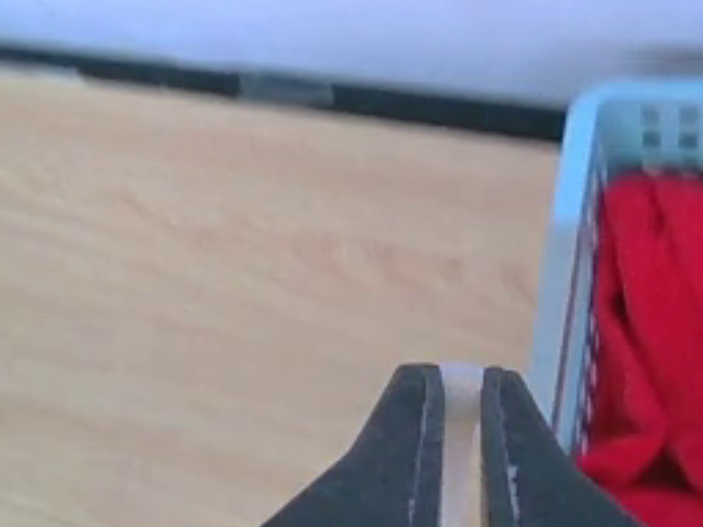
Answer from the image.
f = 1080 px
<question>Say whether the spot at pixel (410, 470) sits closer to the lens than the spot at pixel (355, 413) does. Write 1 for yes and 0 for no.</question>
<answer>1</answer>
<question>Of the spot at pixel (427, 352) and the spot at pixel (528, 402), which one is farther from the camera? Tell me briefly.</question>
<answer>Farther: the spot at pixel (427, 352)</answer>
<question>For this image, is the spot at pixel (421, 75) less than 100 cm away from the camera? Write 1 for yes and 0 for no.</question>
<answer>1</answer>
